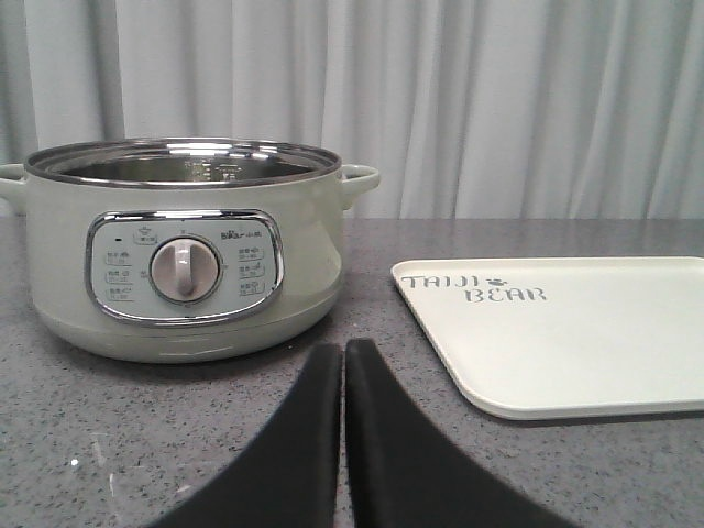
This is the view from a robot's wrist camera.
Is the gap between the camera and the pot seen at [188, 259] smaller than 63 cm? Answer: yes
